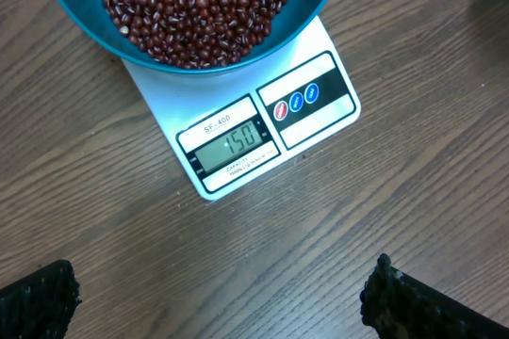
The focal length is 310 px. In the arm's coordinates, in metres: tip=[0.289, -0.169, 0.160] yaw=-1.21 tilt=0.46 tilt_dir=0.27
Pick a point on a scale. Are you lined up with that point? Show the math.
Scale: pixel (243, 117)
Spot straight below the gripper: (217, 211)
Error right in the image ≈ 0.019 m
Error up in the image ≈ 0.077 m
Image right, in the arm's axes = (cos(yaw), sin(yaw)) = (cos(-1.21), sin(-1.21)) = (0.353, -0.936)
Image up, in the arm's axes = (-sin(yaw), cos(yaw)) = (0.936, 0.353)
Move = error right × image right + error up × image up = 0.019 × (0.353, -0.936) + 0.077 × (0.936, 0.353) = (0.079, 0.009) m
New position = tip + move = (0.289, -0.169) + (0.079, 0.009) = (0.368, -0.160) m
Length of the move = √(0.079² + 0.009²) = 0.080 m
Lined up (within 0.02 m)? 0.080 ≥ 0.02, so no
